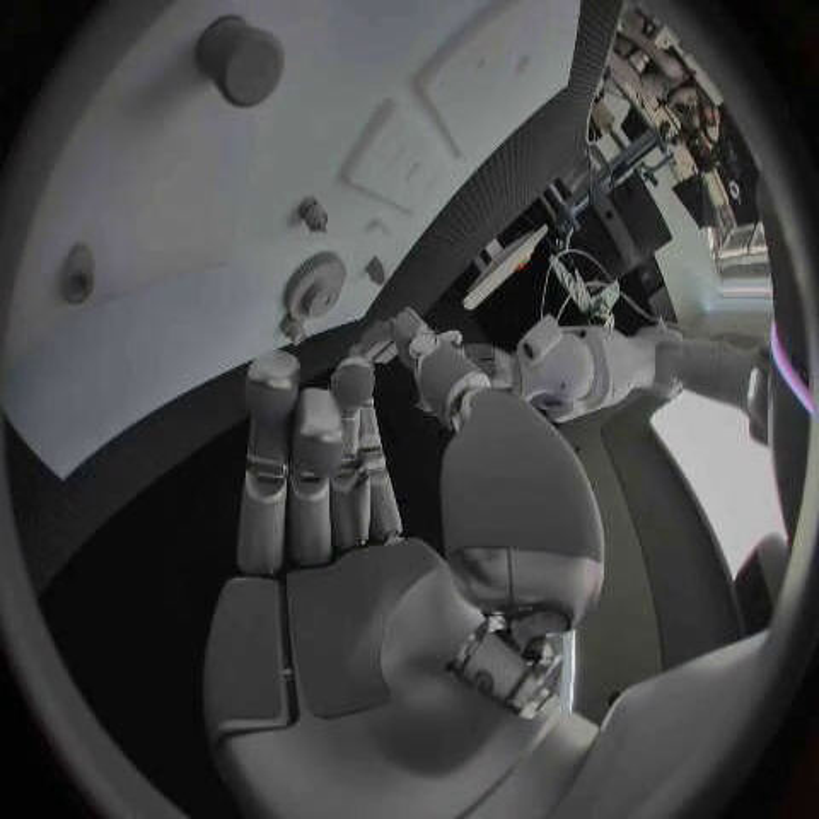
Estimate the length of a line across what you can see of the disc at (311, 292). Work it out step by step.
Actual size: about 5.3 cm
Edges: (299, 318), (330, 255)
Apparent size = sqrt((330 - 299)^2 + (318 - 255)^2) = 70 px
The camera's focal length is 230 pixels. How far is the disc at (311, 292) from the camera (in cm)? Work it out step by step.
Depth = focal length * actual size / apparent size = 230 * 5.3 / 70 = 17.4 cm
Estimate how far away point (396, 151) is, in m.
0.116
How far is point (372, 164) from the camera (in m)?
0.115
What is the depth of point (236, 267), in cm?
11.0
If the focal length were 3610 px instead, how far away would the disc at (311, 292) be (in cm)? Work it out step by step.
Depth = focal length * actual size / apparent size = 3610 * 5.3 / 70 = 273.3 cm
